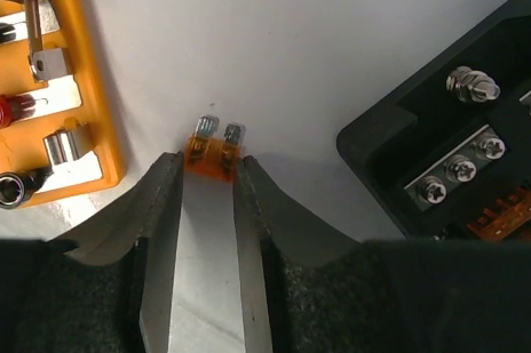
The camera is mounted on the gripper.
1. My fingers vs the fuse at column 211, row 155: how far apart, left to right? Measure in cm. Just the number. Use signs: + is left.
-0.4
